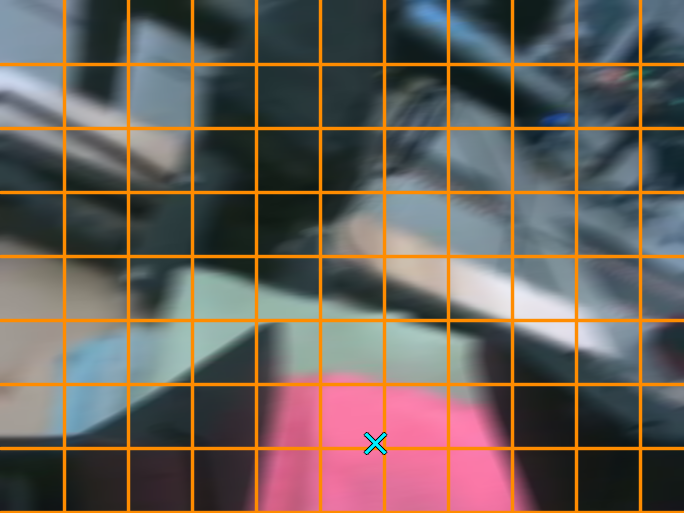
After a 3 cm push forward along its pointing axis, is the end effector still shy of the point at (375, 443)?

Yes

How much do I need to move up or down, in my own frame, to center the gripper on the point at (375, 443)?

7 cm down

